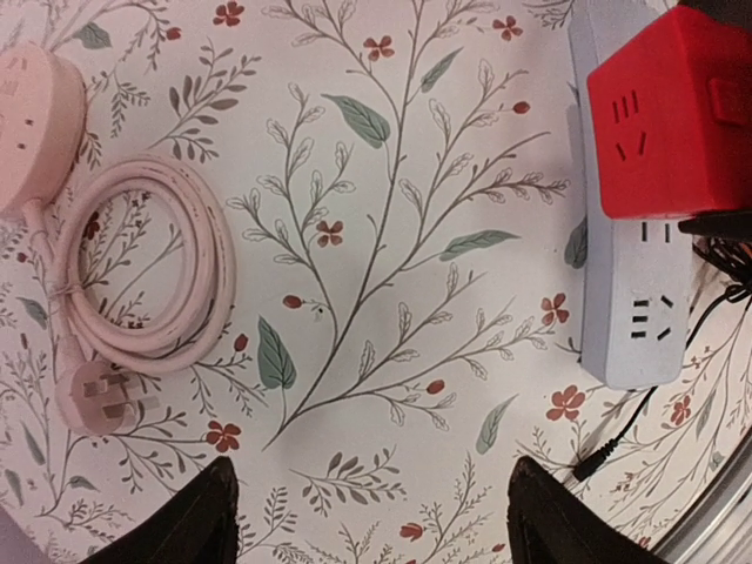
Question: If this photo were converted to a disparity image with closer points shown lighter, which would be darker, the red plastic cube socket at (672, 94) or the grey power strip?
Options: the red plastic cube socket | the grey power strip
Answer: the grey power strip

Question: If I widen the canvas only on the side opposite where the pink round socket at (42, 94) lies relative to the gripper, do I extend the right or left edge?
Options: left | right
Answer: right

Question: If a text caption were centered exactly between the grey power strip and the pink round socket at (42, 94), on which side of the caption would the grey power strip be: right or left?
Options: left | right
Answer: right

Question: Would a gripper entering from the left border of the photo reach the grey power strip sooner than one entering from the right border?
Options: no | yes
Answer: no

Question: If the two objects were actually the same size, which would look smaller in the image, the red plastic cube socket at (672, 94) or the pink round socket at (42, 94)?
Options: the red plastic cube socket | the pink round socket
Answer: the pink round socket

